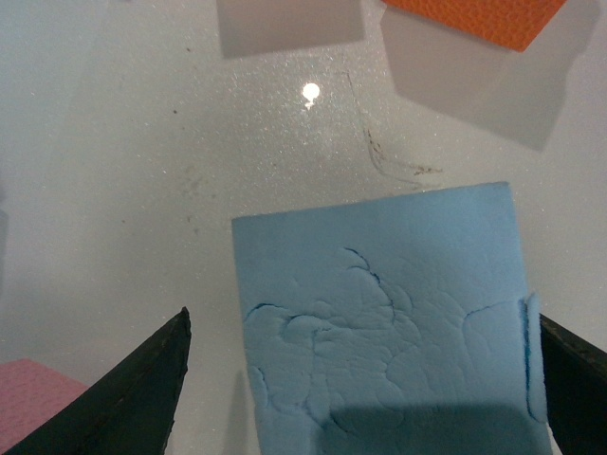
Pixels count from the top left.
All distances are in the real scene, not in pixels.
Kindly provide the distance between point 322,405 and point 41,175. A rough figure will do. 155mm
Kindly provide the distance between point 368,74 and point 83,267. A rough figure will do. 140mm
Kindly provide the distance between point 309,225 and point 510,170. A rough figure will do. 102mm
Range to point 41,175? A rough figure will do. 160mm
Which is the more distant of point 368,74 and point 97,417? point 368,74
Out of point 309,225 and point 83,267, which is closer in? point 309,225
How far does point 510,170 lie from the point of view of this shot? A rough figure will do. 142mm
